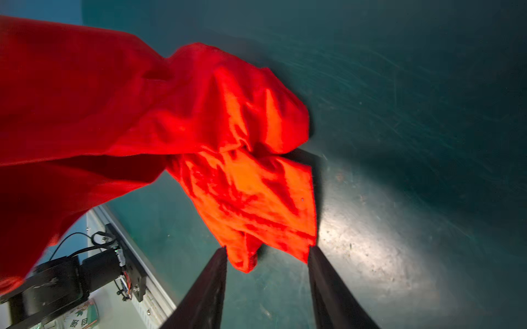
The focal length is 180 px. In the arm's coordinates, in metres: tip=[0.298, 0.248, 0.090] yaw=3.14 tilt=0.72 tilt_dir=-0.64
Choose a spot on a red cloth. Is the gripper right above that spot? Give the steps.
Red cloth: pixel (110, 113)
Spot straight below the gripper: (309, 216)
Offset right in the image ≈ -0.089 m
Offset up in the image ≈ 0.073 m
Image right, in the arm's axes = (cos(yaw), sin(yaw)) = (cos(3.14), sin(3.14)) = (-1.000, 0.002)
Image up, in the arm's axes = (-sin(yaw), cos(yaw)) = (-0.002, -1.000)
Move = offset right · image right + offset up · image up = -0.089 · (-1.000, 0.002) + 0.073 · (-0.002, -1.000) = (0.089, -0.073) m
Goal = tip + move = (0.298, 0.248) + (0.089, -0.073) = (0.387, 0.175) m
Length of the move = √(0.089² + (-0.073)²) = 0.115 m
Lined up (within 0.02 m)? 0.115 ≥ 0.02, so no
